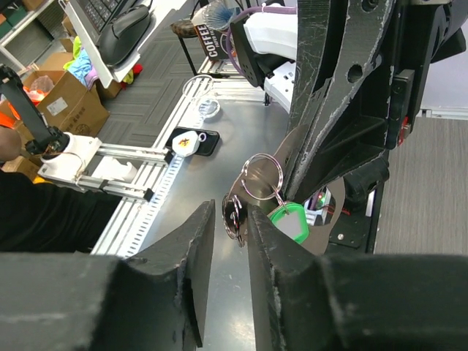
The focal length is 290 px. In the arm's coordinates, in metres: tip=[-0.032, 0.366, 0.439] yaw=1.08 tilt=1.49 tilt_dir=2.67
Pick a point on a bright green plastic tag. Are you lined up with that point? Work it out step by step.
Bright green plastic tag: pixel (291, 223)
Where the gripper would land if lowered straight down: (229, 209)
Gap right in the picture ~ 0.028 m
Gap up in the picture ~ 0.000 m
Picture right, in the arm's axes = (cos(yaw), sin(yaw)) = (cos(1.08), sin(1.08)) = (0.471, 0.882)
Picture up, in the arm's axes = (-sin(yaw), cos(yaw)) = (-0.882, 0.471)
Move = gap right * picture right + gap up * picture up = 0.028 * (0.471, 0.882) + 0.000 * (-0.882, 0.471) = (0.013, 0.025) m
New position = tip + move = (-0.032, 0.366) + (0.013, 0.025) = (-0.019, 0.391) m
Length of the move = sqrt(0.013**2 + 0.025**2) = 0.028 m
Lined up (within 0.02 m)? 0.028 >= 0.02, so no
